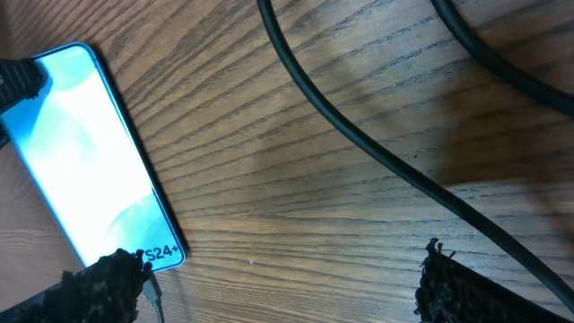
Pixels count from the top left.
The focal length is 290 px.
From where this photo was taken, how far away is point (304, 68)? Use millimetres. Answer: around 122 mm
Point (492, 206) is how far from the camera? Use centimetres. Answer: around 10.9 cm
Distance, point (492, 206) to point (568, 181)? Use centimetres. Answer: around 2.3 cm
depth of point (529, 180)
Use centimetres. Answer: around 10.0 cm
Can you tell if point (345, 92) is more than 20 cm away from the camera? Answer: nope
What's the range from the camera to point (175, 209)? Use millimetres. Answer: around 202 mm
